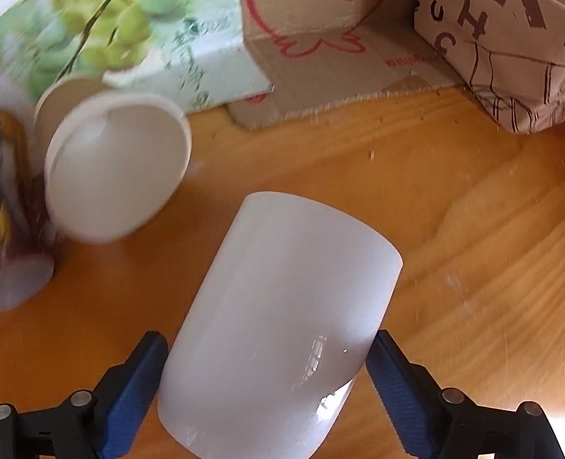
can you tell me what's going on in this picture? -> a smooth white object with rounded edges sits between the dark fingers of a gripper, above a brown wooden surface. a white cup-like thing lies on its side at the left, and there's some printed packaging and brown card or paper along the top.
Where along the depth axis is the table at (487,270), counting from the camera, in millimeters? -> 136 mm.
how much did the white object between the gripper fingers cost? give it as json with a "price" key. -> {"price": "can't tell from the photo"}
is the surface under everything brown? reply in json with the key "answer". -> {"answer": "yes"}
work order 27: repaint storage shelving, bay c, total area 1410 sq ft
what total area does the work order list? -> 1410 sq ft
